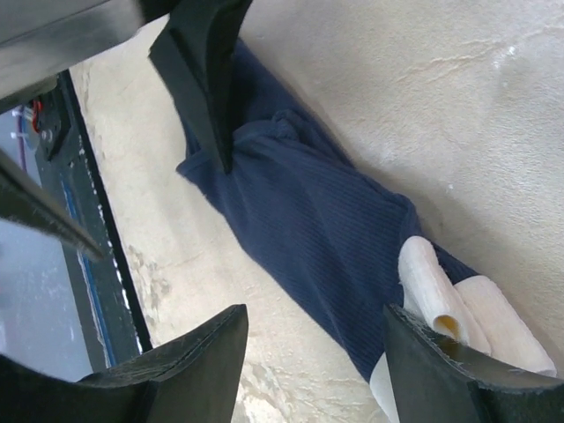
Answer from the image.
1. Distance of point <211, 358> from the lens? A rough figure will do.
10 centimeters
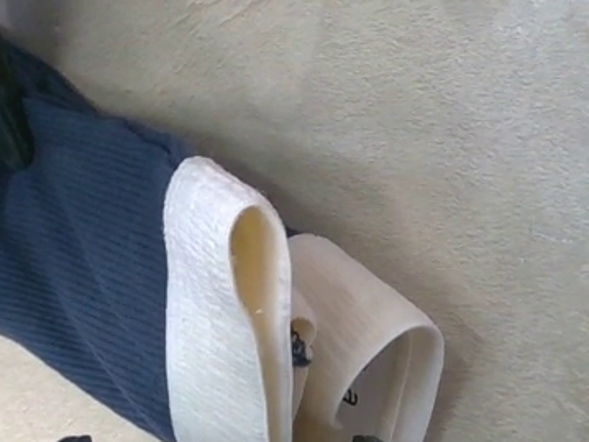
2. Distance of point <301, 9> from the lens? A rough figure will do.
17 centimeters
